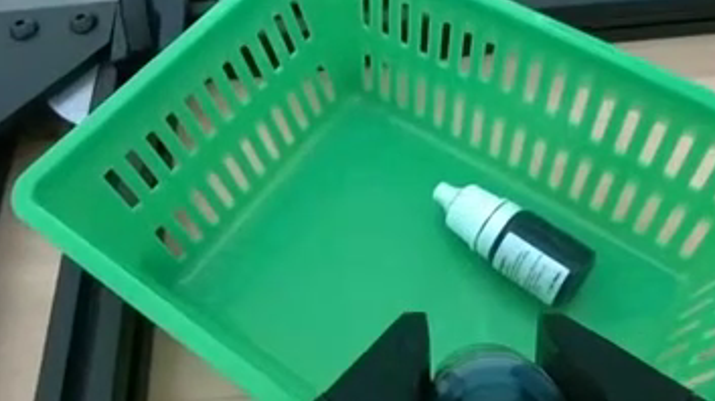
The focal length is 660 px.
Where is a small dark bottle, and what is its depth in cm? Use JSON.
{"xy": [515, 237], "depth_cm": 17.8}
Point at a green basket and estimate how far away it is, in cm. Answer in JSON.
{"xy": [365, 84], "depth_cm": 21.8}
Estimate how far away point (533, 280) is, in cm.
17.7
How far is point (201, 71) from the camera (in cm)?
16.9
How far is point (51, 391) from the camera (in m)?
0.167
